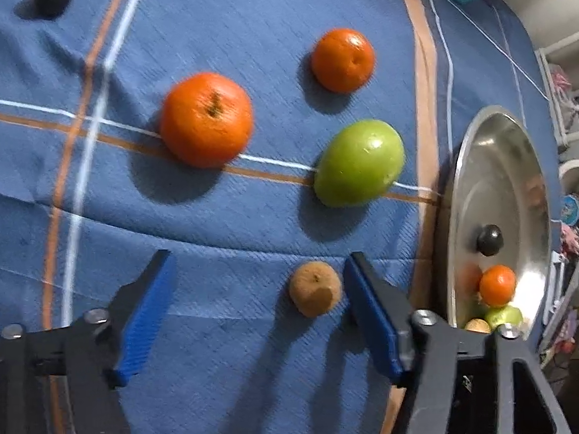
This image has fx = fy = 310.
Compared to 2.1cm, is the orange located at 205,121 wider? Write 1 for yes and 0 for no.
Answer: 1
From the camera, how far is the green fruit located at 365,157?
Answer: 13.6cm
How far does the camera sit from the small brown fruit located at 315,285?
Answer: 13.2cm
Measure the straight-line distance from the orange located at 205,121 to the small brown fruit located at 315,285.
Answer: 8.6cm
